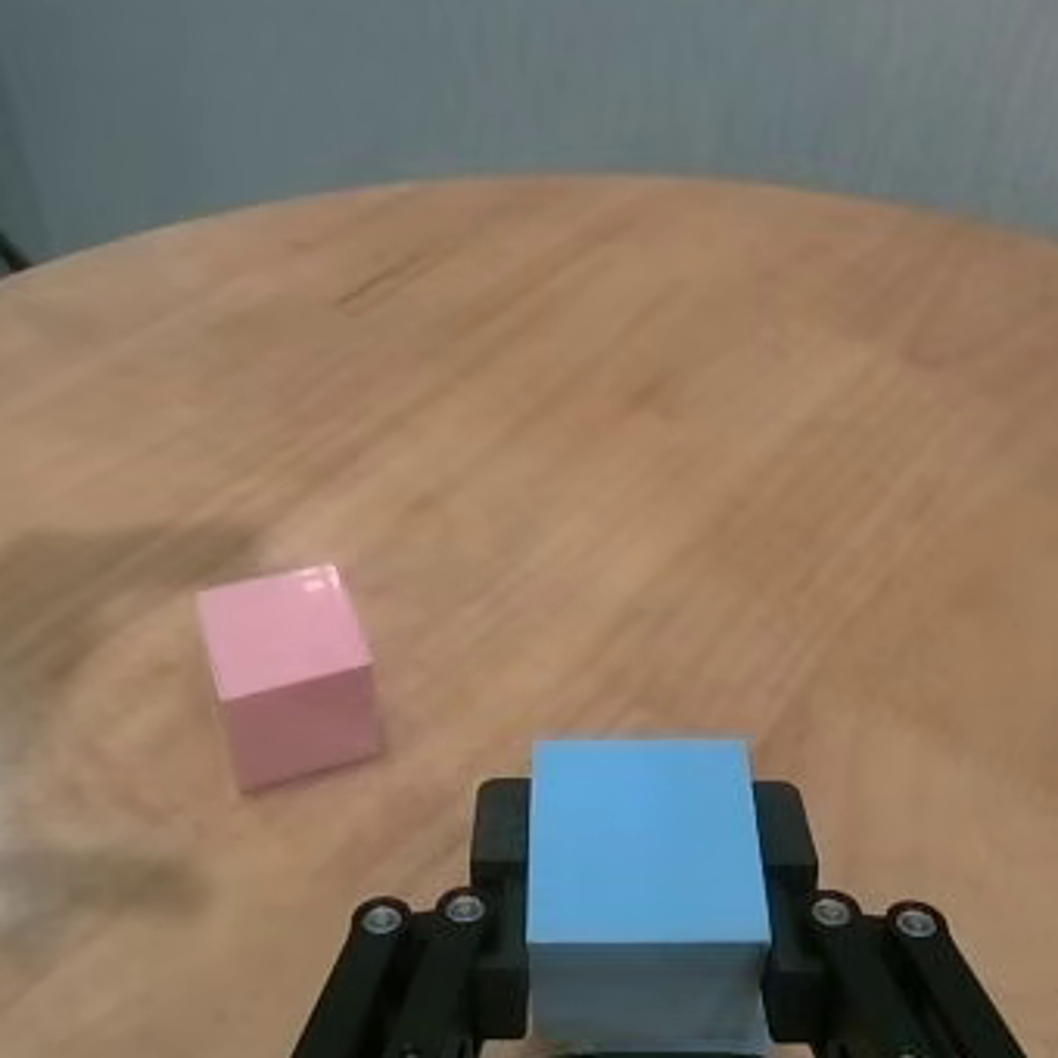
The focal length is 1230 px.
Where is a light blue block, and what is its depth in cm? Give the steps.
Position in the image: (651, 919)
Opposite edges: (529, 895), (762, 889)
Apparent span = √((762 - 529)² + (895 - 889)²) = 233 px
Physical span ≈ 2.7 cm
Distance = focal length · physical span / apparent span = 1230 · 2.7 / 233 = 14.3 cm
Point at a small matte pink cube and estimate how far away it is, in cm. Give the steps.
Position in the image: (284, 633)
Opposite edges: (270, 578), (316, 771)
Apparent span = √((316 - 270)² + (771 - 578)²) = 198 px
Physical span ≈ 4.1 cm
Distance = focal length · physical span / apparent span = 1230 · 4.1 / 198 = 25.5 cm
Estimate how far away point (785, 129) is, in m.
0.559
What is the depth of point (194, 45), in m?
1.026
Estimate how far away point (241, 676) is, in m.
0.236
